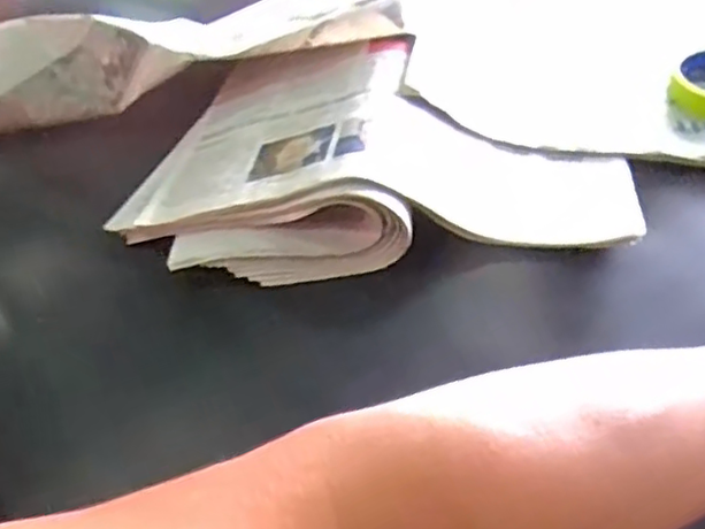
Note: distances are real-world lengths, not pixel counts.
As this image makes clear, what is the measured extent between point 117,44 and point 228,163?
0.612 feet

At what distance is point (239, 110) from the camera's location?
534 mm

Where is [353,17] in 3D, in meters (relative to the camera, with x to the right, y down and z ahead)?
(0.001, -0.181, 0.542)

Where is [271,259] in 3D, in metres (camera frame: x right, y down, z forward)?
(-0.046, -0.003, 0.429)

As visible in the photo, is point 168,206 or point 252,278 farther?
point 168,206

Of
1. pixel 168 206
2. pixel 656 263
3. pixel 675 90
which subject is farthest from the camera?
pixel 675 90

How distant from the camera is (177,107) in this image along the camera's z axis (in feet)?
1.903

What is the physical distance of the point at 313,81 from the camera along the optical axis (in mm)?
523

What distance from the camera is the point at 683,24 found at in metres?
0.842

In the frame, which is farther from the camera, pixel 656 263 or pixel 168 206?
pixel 168 206

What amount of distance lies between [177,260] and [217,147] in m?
0.103

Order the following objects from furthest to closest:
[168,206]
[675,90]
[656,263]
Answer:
[675,90], [168,206], [656,263]

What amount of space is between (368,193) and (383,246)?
0.107 feet

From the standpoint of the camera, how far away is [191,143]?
0.531 m

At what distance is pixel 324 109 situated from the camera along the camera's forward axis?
49.3cm

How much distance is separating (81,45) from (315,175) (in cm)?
30.1

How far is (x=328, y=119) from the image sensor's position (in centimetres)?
48.1

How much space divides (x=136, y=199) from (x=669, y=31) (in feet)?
2.127

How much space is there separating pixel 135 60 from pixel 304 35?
14.3 cm

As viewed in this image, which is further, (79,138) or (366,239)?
(79,138)

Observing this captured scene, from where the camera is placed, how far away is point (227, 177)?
473 millimetres

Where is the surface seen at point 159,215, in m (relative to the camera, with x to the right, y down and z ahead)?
(-0.121, -0.031, 0.467)

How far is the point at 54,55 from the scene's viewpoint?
0.619 metres
